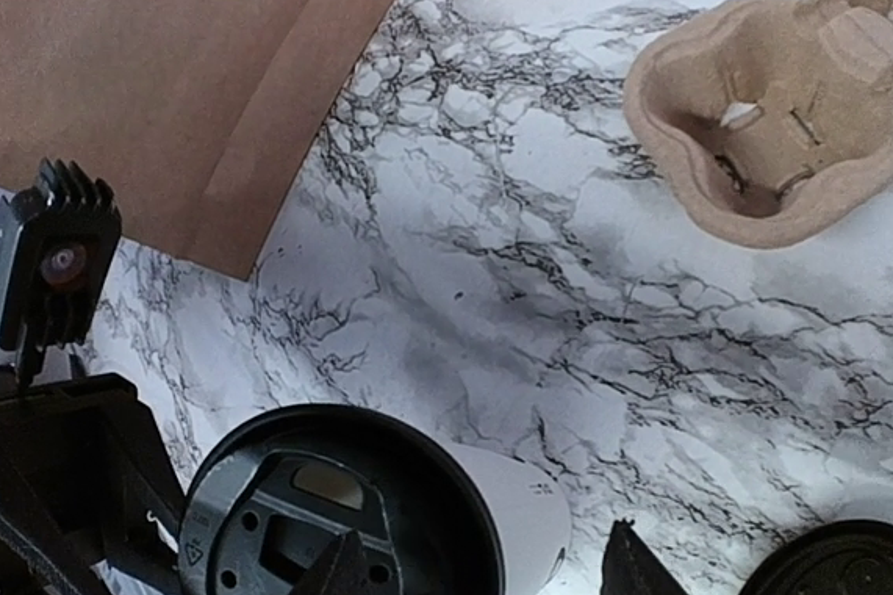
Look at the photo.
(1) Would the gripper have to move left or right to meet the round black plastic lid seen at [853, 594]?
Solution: Right
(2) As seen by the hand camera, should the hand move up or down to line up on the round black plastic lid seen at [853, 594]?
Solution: Down
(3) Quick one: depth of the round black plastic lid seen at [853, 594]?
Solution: 148 millimeters
